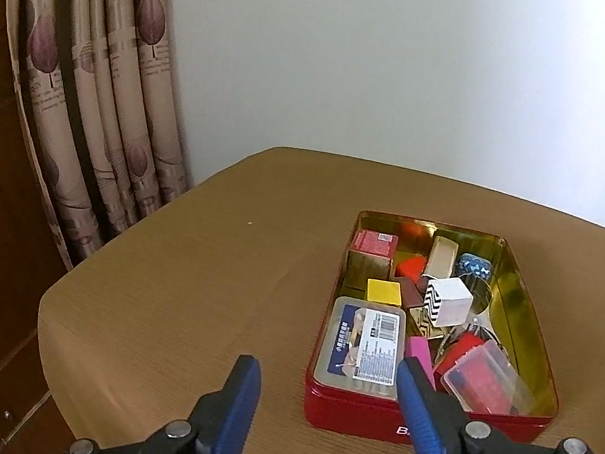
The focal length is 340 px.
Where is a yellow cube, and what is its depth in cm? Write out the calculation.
Position in the image: (384, 291)
Edges: (366, 290), (401, 295)
Size in pixels = √((401 − 366)² + (295 − 290)²) = 35 px
Real size ≈ 3.2 cm
Distance = focal length × real size ÷ size in pixels = 340 × 3.2 ÷ 35 = 31.1 cm
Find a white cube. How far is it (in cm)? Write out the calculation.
Position in the image: (450, 307)
Edges: (448, 278), (448, 327)
Size in pixels = 327 − 278 = 49 px
Real size ≈ 4.3 cm
Distance = focal length × real size ÷ size in pixels = 340 × 4.3 ÷ 49 = 29.8 cm
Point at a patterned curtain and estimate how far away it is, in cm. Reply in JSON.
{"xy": [99, 82], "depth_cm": 56.8}
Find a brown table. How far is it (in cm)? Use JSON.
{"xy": [177, 310], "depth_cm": 32.3}
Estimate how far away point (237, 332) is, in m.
0.31
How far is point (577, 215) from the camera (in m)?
0.55
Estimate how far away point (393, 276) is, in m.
0.34
